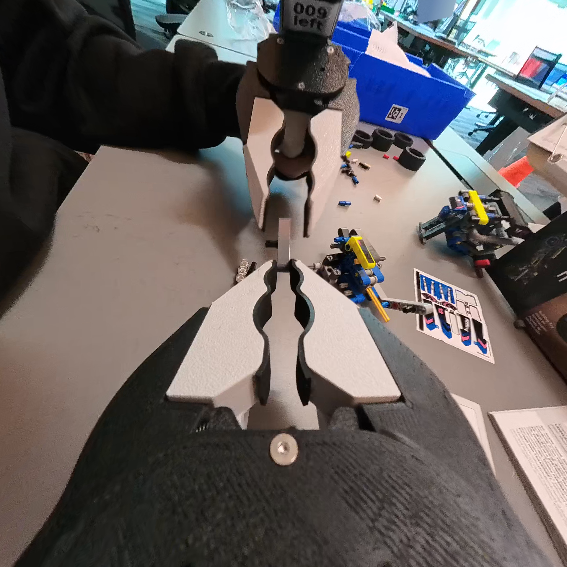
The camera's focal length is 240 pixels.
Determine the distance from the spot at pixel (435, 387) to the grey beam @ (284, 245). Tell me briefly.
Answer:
Somewhere around 4.3 inches.
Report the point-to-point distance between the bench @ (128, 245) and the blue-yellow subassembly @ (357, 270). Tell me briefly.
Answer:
About 7.5 inches.
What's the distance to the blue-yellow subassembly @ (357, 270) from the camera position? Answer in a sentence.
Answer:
It's roughly 8.0 inches from the lens.
